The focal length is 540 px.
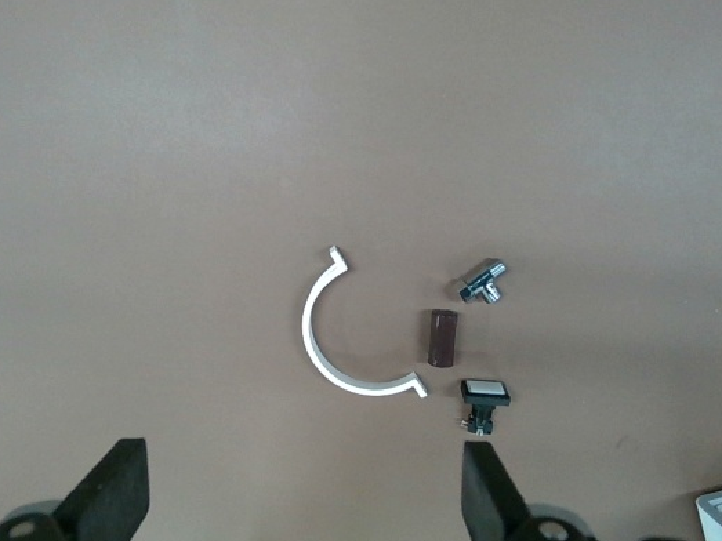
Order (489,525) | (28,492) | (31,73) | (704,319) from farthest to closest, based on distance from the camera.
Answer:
(28,492)
(704,319)
(31,73)
(489,525)

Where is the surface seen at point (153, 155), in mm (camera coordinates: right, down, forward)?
(-233, -130, 590)

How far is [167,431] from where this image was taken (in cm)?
65.4

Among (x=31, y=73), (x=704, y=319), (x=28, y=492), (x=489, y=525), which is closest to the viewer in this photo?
(x=489, y=525)

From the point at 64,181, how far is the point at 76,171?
0.02 metres

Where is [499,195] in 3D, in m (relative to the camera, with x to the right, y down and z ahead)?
(0.151, -0.083, 0.595)

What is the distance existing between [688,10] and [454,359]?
0.44m

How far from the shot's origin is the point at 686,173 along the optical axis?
1.931 feet

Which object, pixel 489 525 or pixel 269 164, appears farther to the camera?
pixel 269 164

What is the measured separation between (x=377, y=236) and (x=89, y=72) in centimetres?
36.7

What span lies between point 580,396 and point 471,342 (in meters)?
0.15

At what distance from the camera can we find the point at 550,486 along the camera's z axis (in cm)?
66.2

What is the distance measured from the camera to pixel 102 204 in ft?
1.97

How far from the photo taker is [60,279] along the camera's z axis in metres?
0.62

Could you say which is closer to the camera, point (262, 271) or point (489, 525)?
point (489, 525)

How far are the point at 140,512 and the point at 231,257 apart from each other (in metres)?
0.48

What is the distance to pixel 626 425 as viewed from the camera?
646 millimetres

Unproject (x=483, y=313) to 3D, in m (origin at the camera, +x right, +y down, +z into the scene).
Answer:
(0.140, 0.050, 0.621)

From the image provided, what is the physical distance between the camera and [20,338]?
0.63 metres

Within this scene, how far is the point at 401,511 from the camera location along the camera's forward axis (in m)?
0.67

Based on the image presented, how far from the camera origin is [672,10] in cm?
55.7

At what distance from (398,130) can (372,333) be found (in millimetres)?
231
